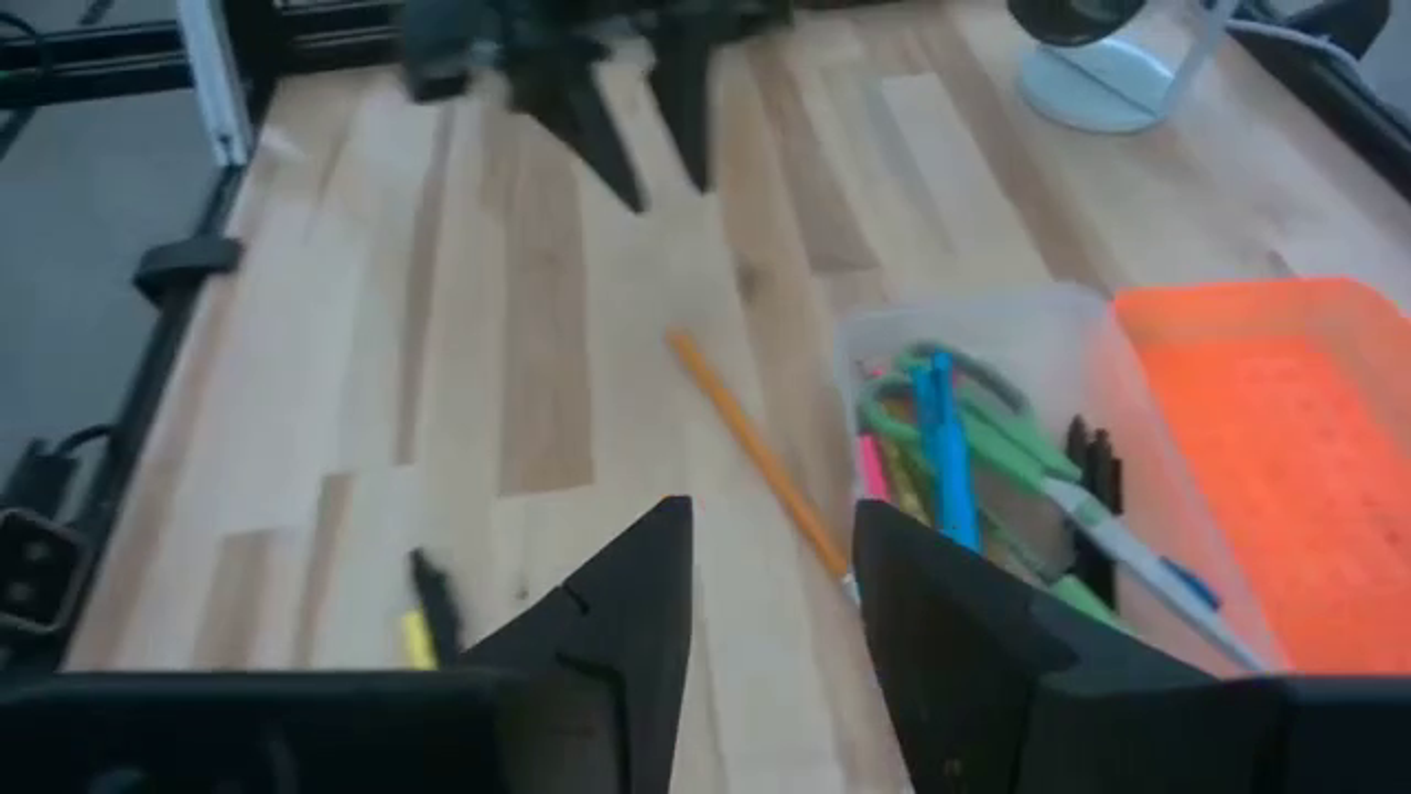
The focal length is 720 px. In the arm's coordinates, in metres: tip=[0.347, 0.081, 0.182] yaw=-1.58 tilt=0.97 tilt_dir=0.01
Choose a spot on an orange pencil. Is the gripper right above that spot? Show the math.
Orange pencil: pixel (801, 510)
Going straight down, the gripper lands at: (755, 751)
Gap right in the image ≈ 0.024 m
Gap up in the image ≈ 0.098 m
Image right, in the arm's axes = (cos(yaw), sin(yaw)) = (cos(-1.58), sin(-1.58)) = (-0.009, -1.000)
Image up, in the arm's axes = (-sin(yaw), cos(yaw)) = (1.000, -0.009)
Move = gap right × image right + gap up × image up = 0.024 × (-0.009, -1.000) + 0.098 × (1.000, -0.009) = (0.098, -0.025) m
Goal = tip + move = (0.347, 0.081) + (0.098, -0.025) = (0.445, 0.056) m
Length of the move = √(0.098² + (-0.025)²) = 0.101 m
Lined up (within 0.02 m)? 0.101 ≥ 0.02, so no
